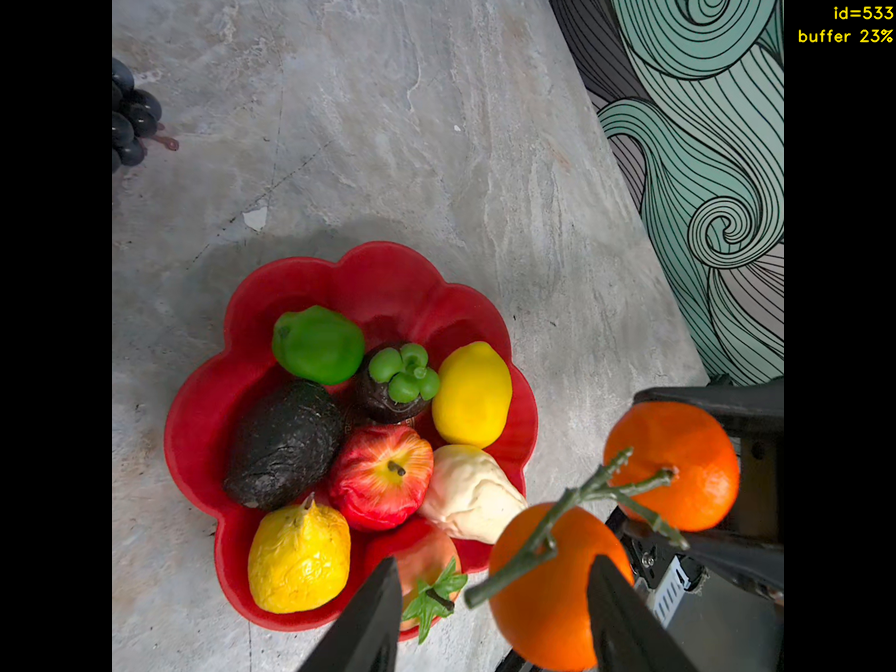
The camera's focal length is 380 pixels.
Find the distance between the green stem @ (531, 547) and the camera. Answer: approximately 10.2 cm
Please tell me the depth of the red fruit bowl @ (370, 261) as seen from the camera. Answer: approximately 29.1 cm
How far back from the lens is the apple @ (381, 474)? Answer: approximately 24.1 cm
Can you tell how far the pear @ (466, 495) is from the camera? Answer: approximately 26.7 cm
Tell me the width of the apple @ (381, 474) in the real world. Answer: approximately 5.9 cm
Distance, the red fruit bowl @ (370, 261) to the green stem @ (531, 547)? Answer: approximately 24.3 cm
